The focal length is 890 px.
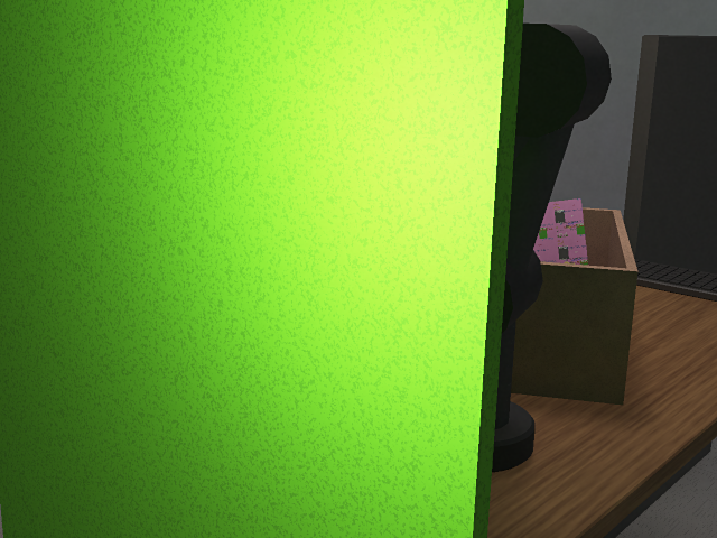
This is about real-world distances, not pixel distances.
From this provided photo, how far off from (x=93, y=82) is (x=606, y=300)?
628 millimetres

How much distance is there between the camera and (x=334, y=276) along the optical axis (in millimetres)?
677

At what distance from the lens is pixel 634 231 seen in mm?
2069

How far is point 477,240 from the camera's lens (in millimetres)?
585

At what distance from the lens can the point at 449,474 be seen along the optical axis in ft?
2.093

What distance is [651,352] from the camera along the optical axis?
1277 millimetres

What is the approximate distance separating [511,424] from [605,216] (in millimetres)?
562

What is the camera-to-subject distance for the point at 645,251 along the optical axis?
212.3cm

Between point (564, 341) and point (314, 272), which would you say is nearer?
point (314, 272)

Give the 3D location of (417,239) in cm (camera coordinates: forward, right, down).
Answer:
(61.8, 4.1, -2.1)

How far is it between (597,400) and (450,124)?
62.4 cm

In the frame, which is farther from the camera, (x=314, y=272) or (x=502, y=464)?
(x=502, y=464)

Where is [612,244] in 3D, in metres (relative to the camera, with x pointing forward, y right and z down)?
(1.350, 0.384, -0.036)

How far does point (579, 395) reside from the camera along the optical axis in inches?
43.44

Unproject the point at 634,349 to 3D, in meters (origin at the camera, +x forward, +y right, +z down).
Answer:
(1.289, 0.399, 0.116)

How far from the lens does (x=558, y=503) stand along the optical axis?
0.863 m

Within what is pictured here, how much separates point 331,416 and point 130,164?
308 mm

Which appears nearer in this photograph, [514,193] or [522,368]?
[514,193]

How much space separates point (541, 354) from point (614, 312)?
0.102 metres

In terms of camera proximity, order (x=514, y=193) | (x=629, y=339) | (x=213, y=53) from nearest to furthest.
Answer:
(x=213, y=53) < (x=514, y=193) < (x=629, y=339)

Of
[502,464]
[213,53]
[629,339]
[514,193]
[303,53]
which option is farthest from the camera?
[629,339]

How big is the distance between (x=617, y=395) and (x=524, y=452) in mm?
217

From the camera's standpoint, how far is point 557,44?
788mm
